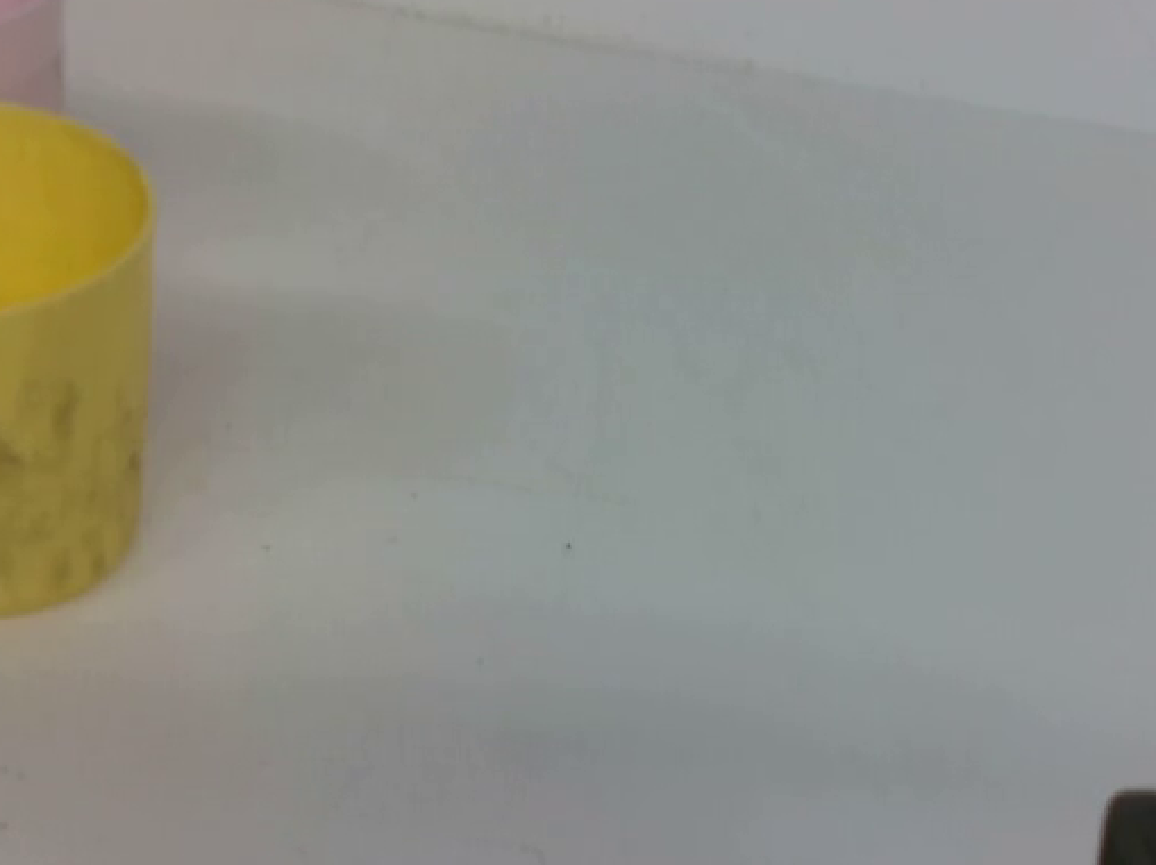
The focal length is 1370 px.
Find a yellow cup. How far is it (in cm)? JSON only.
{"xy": [23, 359], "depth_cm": 24.2}
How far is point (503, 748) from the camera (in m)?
0.292
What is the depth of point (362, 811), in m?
0.275
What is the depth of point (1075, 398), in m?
0.427
